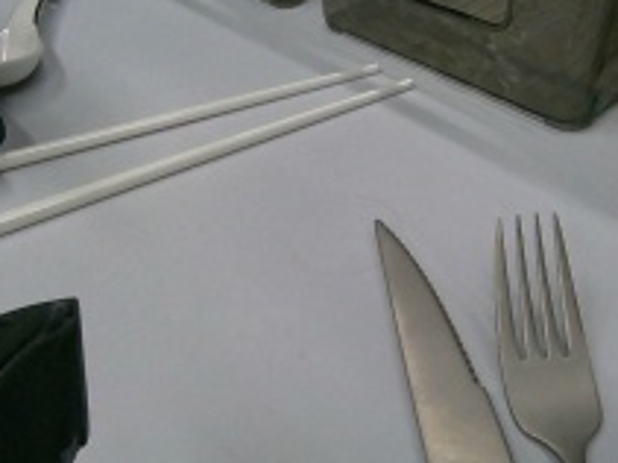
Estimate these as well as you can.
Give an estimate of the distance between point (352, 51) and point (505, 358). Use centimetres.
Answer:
~18.2 cm
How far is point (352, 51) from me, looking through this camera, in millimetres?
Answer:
~306 mm
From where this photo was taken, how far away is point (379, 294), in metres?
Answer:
~0.199 m
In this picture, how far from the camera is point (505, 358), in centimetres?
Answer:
~17.4 cm
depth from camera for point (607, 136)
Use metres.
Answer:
~0.235 m
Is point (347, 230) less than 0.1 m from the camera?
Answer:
no
